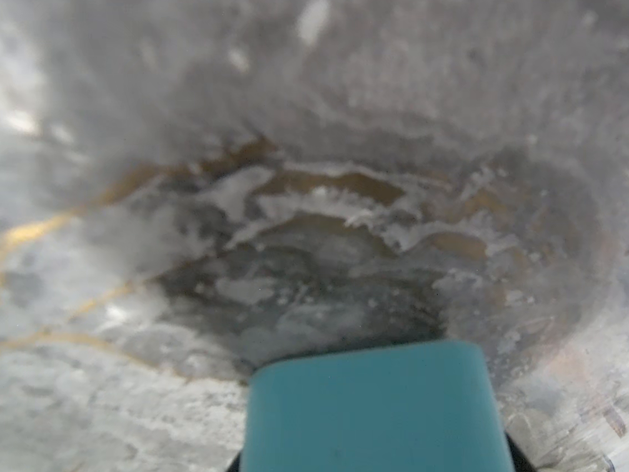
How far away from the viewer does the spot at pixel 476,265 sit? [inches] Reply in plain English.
It's roughly 2.5 inches from the lens.
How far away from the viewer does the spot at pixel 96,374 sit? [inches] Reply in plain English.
It's roughly 2.7 inches from the lens.
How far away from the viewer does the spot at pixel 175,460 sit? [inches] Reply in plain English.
It's roughly 3.9 inches from the lens.
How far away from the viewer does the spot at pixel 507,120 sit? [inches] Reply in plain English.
It's roughly 1.7 inches from the lens.
